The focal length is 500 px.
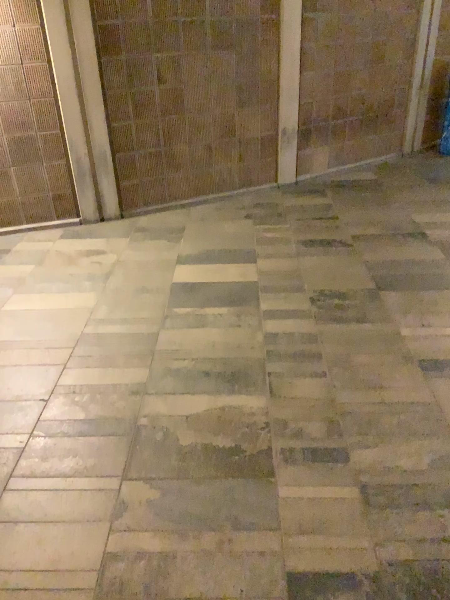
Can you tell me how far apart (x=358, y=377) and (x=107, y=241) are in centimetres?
247

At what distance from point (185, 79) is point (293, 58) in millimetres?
1140

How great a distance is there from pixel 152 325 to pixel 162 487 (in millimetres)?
1184

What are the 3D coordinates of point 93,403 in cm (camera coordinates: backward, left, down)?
(-234, 62, 52)

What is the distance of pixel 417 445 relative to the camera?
2.03 metres

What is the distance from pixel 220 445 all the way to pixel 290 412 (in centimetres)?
37

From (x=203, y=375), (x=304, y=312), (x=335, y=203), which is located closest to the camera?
(x=203, y=375)

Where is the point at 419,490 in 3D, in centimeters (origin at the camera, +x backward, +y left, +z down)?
(-185, -73, 73)

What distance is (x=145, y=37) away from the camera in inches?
159

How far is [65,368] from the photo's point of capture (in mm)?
2596

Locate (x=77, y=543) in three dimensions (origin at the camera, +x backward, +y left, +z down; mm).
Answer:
(-1706, 504, 860)

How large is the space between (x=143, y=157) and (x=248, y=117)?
1.11 m

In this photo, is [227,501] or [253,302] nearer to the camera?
[227,501]

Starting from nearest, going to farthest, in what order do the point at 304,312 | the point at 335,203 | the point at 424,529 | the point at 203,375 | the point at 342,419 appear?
the point at 424,529 → the point at 342,419 → the point at 203,375 → the point at 304,312 → the point at 335,203

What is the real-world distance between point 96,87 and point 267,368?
2.84 metres

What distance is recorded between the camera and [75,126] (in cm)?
410

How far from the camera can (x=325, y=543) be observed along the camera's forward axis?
5.46 ft

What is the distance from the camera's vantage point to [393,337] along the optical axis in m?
2.71

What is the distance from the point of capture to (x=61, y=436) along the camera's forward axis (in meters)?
2.16

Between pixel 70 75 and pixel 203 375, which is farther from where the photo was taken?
pixel 70 75

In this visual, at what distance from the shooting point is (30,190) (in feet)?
13.9

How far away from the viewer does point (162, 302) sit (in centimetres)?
317
